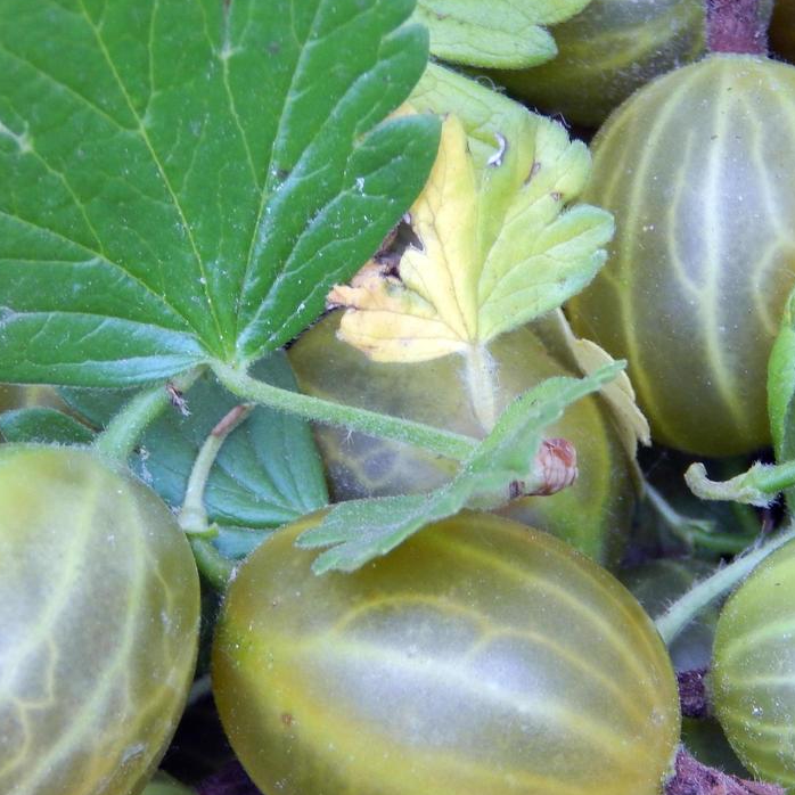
(1) Measure how far the green gooseberry located at [449, 704] and the hairy green stem located at [345, 416] are from each other. Answer in centimetres.
Solution: 1.6 cm
(2) From end to end, how long is the hairy green stem located at [345, 416]? Answer in centimetres.
Solution: 1.3 cm
